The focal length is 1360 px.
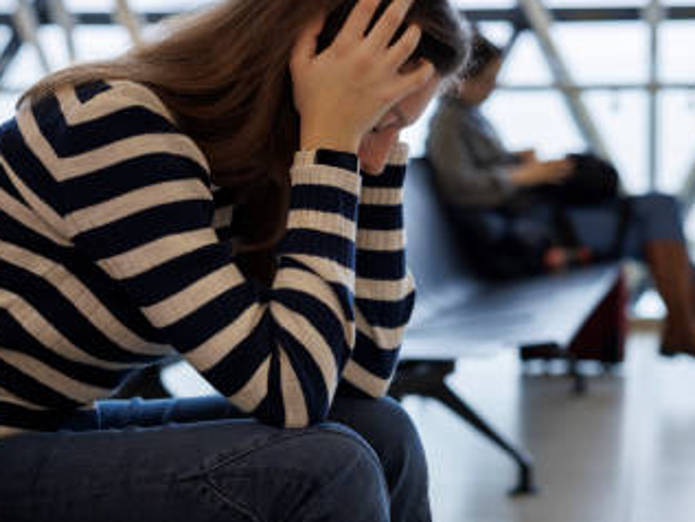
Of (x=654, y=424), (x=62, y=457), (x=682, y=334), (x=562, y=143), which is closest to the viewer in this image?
(x=62, y=457)

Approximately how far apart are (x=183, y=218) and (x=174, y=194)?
0.02 meters

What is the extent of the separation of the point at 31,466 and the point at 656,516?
186 cm

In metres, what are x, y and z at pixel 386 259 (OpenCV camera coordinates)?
(0.04, 0.00, 1.54)

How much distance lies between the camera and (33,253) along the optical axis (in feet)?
4.04

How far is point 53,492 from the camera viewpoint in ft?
3.72

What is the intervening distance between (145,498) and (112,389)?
0.25 m

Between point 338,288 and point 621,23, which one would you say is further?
point 621,23

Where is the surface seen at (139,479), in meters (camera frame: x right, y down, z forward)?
(-0.17, 0.18, 1.13)

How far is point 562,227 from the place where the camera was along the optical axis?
4667 mm

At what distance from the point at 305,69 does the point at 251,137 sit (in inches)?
3.3

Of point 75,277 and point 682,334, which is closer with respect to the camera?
point 75,277

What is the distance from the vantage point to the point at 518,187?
4445mm

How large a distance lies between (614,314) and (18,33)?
13.0 feet

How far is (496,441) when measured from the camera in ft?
9.86

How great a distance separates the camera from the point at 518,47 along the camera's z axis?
6543 mm

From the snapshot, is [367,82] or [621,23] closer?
[367,82]

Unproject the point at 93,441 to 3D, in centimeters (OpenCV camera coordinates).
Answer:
(-22, 16, 118)

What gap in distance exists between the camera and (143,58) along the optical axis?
1.30 m

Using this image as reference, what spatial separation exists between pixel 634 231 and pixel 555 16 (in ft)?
7.17

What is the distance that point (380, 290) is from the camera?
1527 mm

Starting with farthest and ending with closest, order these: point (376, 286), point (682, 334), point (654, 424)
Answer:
point (682, 334), point (654, 424), point (376, 286)

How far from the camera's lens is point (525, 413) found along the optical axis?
12.9 feet
